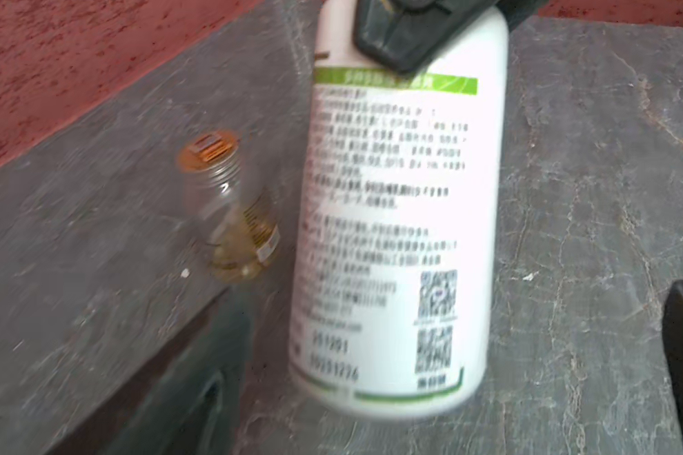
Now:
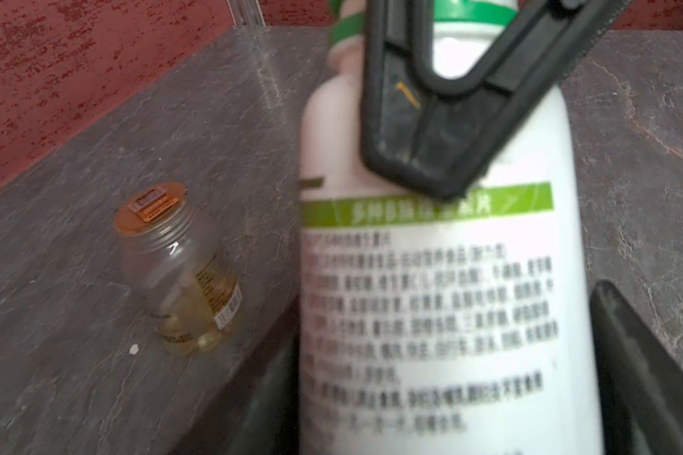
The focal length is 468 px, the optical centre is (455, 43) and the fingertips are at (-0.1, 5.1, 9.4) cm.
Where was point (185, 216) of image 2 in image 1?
[237, 161]
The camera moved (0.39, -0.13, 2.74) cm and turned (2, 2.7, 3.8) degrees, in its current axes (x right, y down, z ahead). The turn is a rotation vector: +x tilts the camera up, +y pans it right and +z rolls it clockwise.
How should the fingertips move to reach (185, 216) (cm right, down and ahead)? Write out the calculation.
In image 1: (237, 161)
Lens distortion: small
Without the rotation = (237, 161) rotated by (-2, -2.7, -3.8) degrees = (216, 197)
Disparity in x = 216 - 185 = 31 px
Pixels from centre = 216 - 455 = -239 px
Depth = (focal length * move right - pixels from centre * move ahead) / disparity = (468 * 0.39 - (-239) * 2.74) / 31 = (182.52 - (-654.86)) / 31 = 837.38 / 31 = 27.0 cm
Right of the camera: about -15.6 cm
Down from the camera: about 9.4 cm
Offset = (right, down, depth) - fingertips = (-15.6, 9.4, 27.0) - (-0.1, 5.1, 9.4) = (-15.5, 4.3, 17.6) cm
Would closing now pinch that exact spot? no
